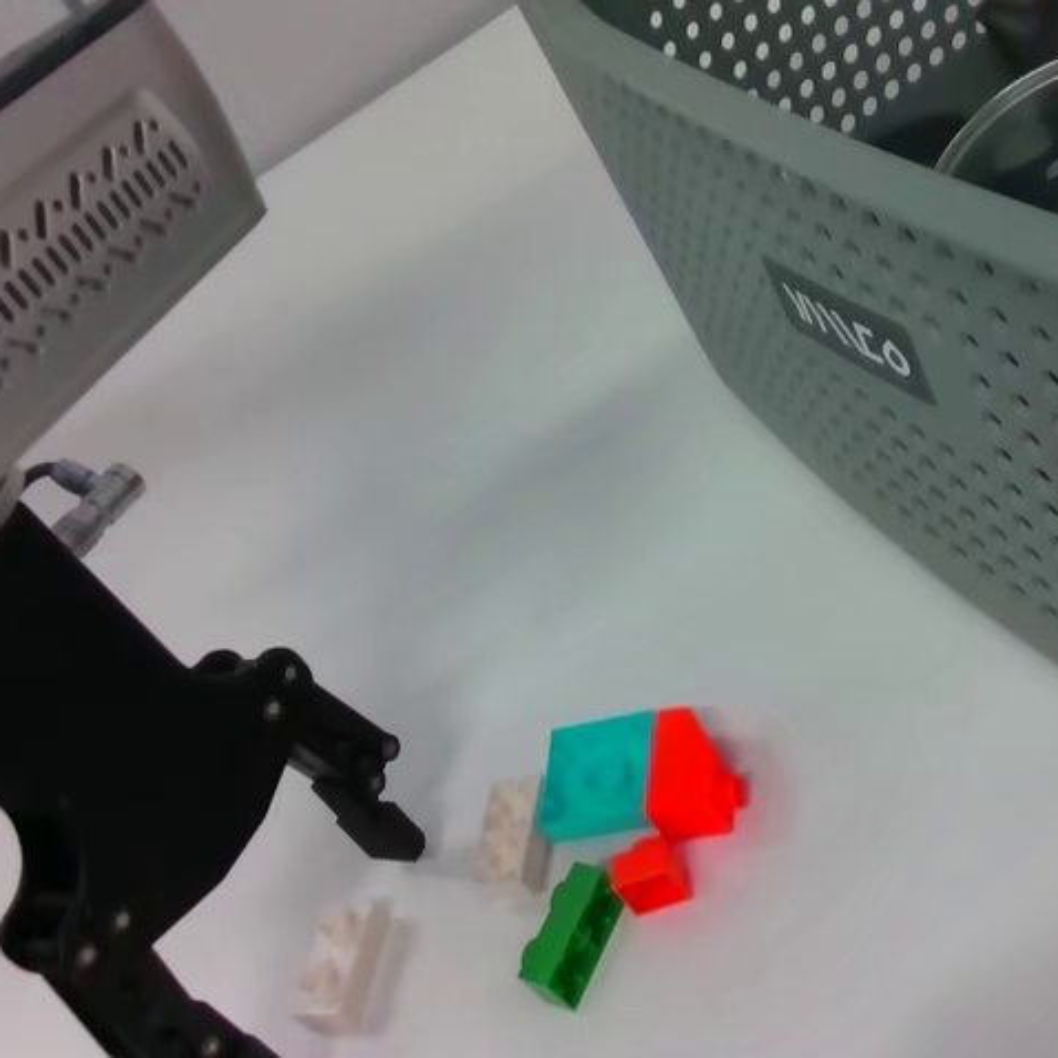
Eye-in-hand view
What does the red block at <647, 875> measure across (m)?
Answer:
0.017
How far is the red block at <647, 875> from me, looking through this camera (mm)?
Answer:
322
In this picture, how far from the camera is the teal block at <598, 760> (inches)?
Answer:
14.0
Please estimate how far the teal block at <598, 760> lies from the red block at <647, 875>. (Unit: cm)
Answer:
4.3
